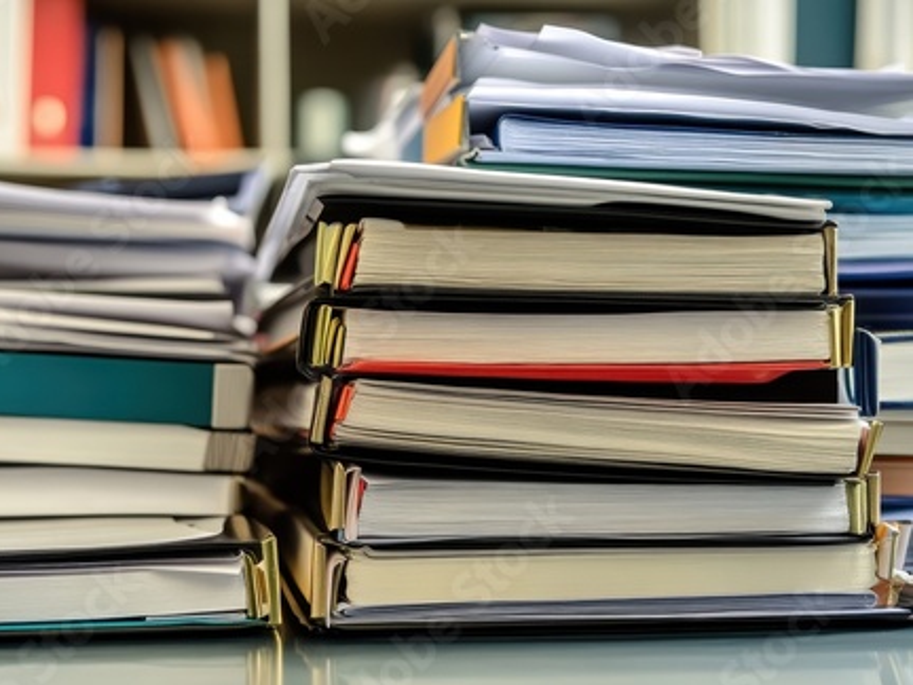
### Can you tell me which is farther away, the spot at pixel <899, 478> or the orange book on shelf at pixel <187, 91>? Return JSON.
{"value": "orange book on shelf at pixel <187, 91>"}

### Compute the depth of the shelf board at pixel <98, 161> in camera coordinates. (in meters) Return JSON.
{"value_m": 3.20}

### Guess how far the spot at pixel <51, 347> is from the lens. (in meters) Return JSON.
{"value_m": 1.41}

